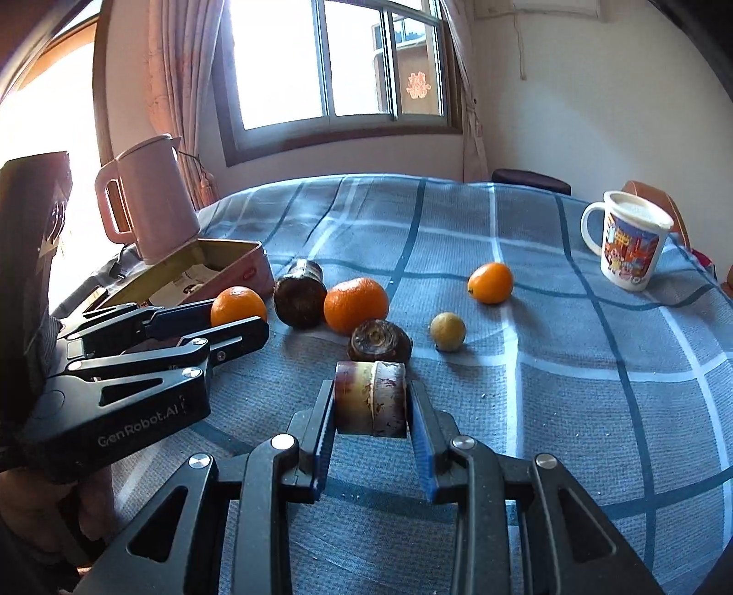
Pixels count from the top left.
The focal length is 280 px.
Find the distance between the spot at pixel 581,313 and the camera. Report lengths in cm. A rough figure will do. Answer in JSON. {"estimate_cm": 20}
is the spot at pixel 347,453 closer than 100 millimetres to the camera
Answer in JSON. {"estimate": false}
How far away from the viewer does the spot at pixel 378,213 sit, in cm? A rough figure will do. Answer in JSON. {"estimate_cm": 37}
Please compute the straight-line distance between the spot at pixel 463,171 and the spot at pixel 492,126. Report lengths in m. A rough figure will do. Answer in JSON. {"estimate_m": 0.54}
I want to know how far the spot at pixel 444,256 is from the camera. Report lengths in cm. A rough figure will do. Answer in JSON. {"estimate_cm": 30}
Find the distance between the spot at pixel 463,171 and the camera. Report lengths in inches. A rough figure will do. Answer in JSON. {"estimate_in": 81}
